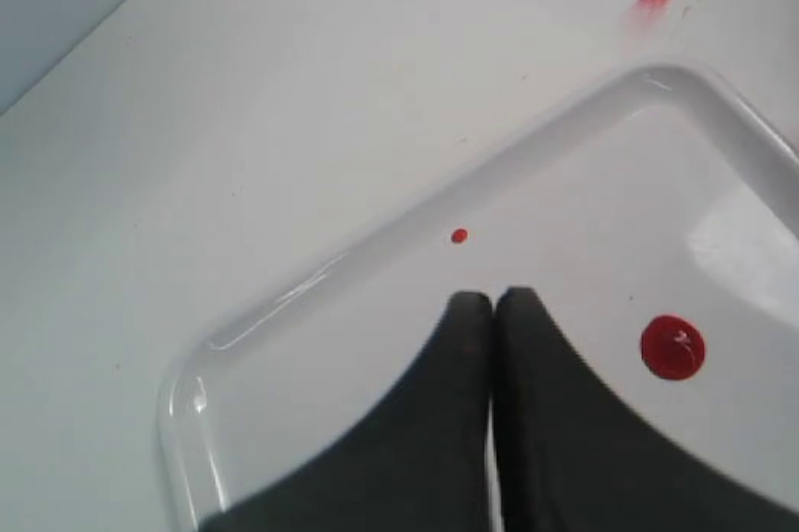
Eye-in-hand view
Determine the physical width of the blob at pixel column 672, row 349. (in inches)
It measures about 0.8 inches.

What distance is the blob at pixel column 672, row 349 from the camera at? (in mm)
259 millimetres or so.

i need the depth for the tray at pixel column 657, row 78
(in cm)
31.5 centimetres, roughly.

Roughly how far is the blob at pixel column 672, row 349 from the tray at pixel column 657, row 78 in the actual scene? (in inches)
Just about 4.5 inches.

